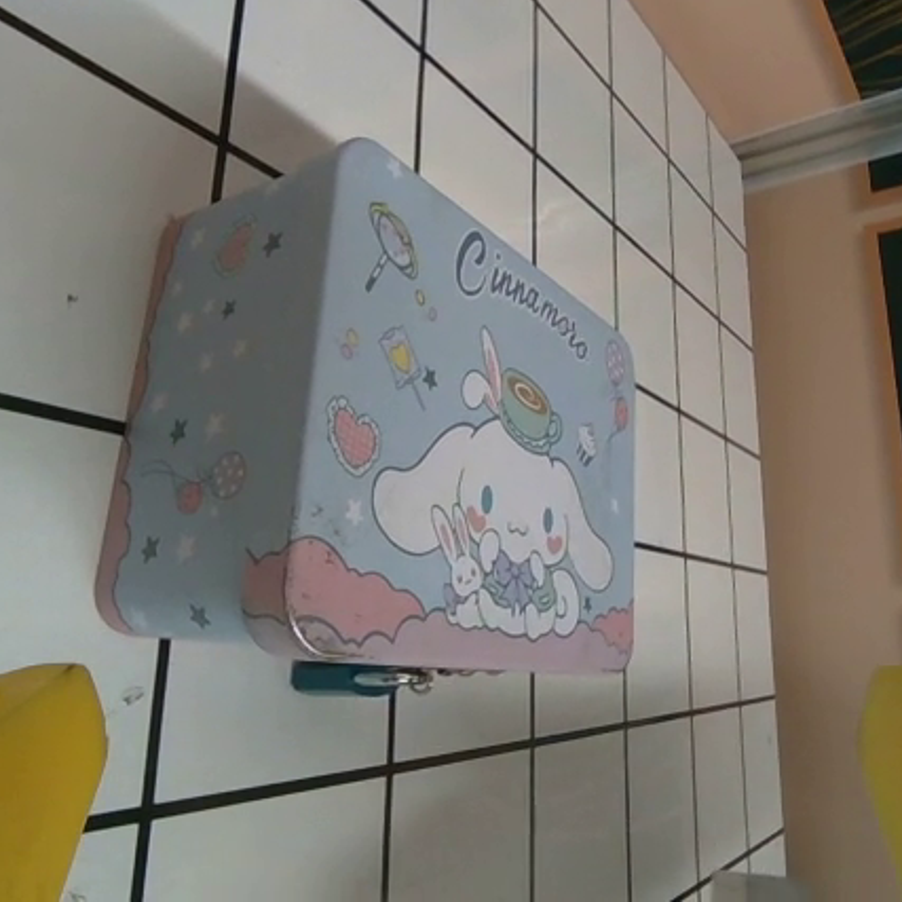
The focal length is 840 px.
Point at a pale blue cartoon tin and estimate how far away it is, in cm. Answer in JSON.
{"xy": [377, 463], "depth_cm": 20.1}
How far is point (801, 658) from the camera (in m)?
0.72
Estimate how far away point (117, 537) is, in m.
0.22
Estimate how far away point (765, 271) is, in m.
0.83
